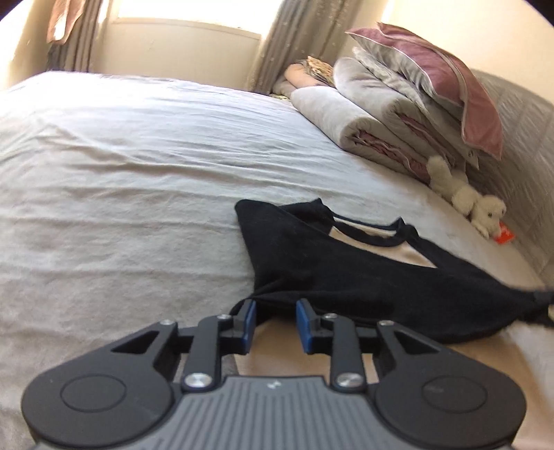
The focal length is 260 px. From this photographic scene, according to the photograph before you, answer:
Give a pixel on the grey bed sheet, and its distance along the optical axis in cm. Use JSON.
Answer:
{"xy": [138, 172], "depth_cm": 27.7}

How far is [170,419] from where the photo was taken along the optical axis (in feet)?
0.15

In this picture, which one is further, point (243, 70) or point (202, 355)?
point (243, 70)

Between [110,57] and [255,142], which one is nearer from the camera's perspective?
[255,142]

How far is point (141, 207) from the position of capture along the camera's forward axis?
0.23 m

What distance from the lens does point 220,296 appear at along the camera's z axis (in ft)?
0.60

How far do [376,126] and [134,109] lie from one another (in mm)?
650

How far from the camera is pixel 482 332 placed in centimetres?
17.5

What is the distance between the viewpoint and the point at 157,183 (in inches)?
10.65

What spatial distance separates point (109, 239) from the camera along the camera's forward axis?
187 millimetres

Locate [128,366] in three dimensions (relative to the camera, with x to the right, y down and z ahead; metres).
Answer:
(-0.042, 0.036, 0.060)

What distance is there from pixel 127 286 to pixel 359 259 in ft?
0.67

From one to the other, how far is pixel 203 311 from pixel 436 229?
0.48m

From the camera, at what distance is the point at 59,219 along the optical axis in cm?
17.9

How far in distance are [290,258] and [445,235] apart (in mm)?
414

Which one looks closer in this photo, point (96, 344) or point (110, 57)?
point (96, 344)

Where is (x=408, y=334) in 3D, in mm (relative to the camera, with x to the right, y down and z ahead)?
(50, 34, 83)

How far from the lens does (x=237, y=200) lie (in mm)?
294

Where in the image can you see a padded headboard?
(519, 138)
